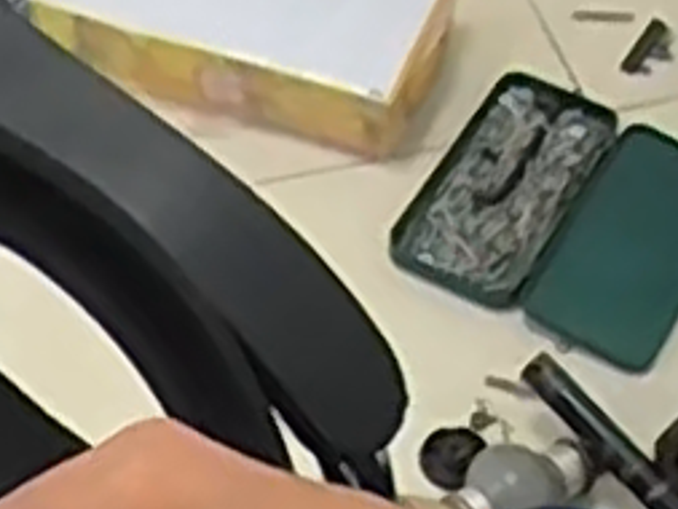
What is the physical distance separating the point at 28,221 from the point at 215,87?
36.49 inches

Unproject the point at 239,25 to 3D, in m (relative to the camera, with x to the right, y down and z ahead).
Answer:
(-0.092, -0.214, 1.466)

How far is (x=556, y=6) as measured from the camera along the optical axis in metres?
1.526

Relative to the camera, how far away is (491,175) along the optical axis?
4.553 ft

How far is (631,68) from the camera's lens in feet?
4.881

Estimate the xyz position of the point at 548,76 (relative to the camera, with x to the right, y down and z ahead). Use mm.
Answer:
(195, -166, 1466)

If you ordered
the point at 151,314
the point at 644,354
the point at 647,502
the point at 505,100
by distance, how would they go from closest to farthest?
1. the point at 151,314
2. the point at 647,502
3. the point at 644,354
4. the point at 505,100

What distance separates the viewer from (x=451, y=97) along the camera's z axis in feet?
4.936

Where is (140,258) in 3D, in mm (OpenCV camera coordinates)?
(-61, 1, 485)

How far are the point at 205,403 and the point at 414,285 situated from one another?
2.656 feet

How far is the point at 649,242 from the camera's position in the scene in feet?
4.401

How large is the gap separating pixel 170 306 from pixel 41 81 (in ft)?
0.339

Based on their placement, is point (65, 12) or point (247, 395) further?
point (65, 12)

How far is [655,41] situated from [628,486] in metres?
0.513

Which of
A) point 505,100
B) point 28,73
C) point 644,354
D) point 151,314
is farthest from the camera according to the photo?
point 505,100

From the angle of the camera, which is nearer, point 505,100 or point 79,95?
point 79,95

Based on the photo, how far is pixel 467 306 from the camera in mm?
1303

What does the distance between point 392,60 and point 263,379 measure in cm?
96.1

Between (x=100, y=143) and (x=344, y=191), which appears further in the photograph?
(x=344, y=191)

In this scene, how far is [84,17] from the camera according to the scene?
4.536 feet

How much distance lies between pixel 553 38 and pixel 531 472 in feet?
1.674

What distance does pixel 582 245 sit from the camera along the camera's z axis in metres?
1.332

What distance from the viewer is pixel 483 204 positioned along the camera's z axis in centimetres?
136.6
